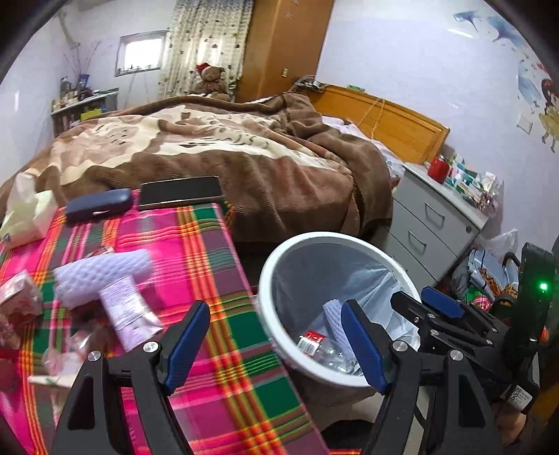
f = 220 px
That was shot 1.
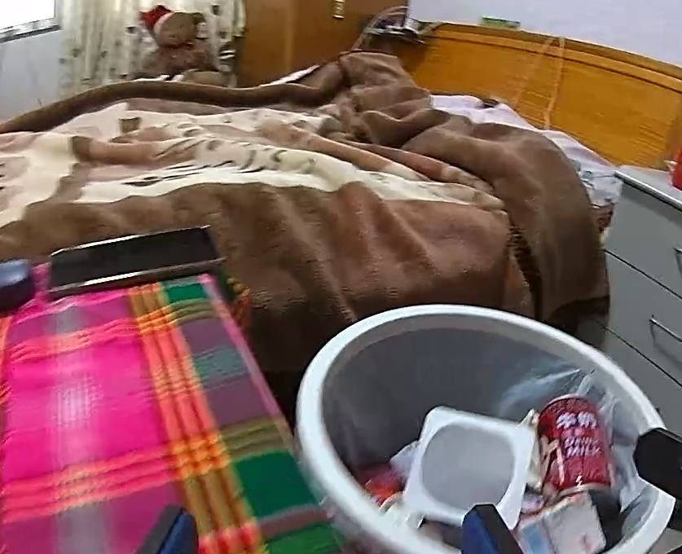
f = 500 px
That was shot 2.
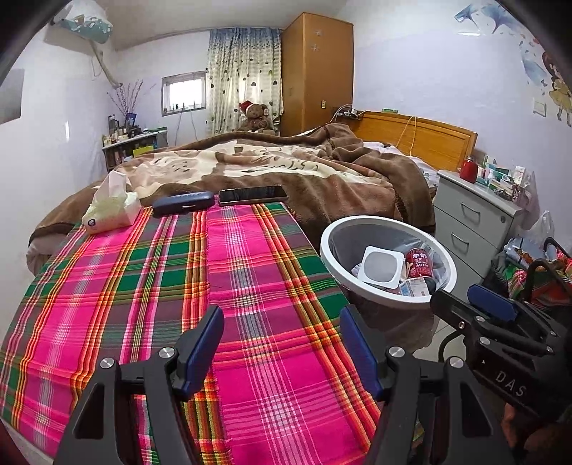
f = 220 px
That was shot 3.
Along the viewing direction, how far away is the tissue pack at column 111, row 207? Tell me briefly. That's 36.7 cm.
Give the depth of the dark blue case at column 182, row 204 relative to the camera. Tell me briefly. Somewhere near 43.3 cm.
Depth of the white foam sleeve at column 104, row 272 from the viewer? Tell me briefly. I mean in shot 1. Maybe 14.8 cm.
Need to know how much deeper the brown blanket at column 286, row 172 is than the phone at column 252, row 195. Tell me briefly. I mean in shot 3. 26.7 cm more distance.
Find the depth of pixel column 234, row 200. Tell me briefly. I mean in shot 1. About 56.6 cm from the camera.
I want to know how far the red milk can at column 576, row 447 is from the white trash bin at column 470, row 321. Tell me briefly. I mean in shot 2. About 13.5 cm apart.
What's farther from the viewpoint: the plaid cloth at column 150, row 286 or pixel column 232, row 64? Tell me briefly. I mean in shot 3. The more distant is pixel column 232, row 64.
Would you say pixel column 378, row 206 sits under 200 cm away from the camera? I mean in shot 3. yes
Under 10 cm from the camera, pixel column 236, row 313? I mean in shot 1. no
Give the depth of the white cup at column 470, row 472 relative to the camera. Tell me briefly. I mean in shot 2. Roughly 24.4 cm from the viewpoint.
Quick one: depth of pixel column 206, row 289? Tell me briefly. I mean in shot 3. The depth is 25.6 cm.
